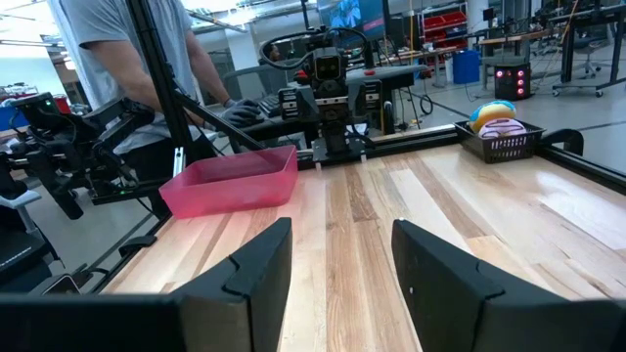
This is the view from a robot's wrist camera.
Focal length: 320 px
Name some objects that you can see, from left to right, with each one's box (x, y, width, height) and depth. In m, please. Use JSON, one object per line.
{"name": "smartphone", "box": [29, 274, 51, 21], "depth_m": 0.392}
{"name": "pink plastic bin", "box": [159, 146, 138, 73], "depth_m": 0.585}
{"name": "red storage bin", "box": [424, 16, 21, 14], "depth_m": 5.012}
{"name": "red storage bin", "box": [425, 30, 21, 12], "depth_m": 5.117}
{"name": "red storage bin", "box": [442, 12, 25, 12], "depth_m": 5.041}
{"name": "blue bin", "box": [453, 50, 27, 34], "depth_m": 5.404}
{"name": "black plastic basket", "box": [455, 121, 90, 43], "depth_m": 0.580}
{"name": "yellow and blue toy", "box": [470, 101, 46, 32], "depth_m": 0.607}
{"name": "black computer tower", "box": [494, 64, 37, 37], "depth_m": 4.460}
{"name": "black office chair", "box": [574, 24, 37, 55], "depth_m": 4.633}

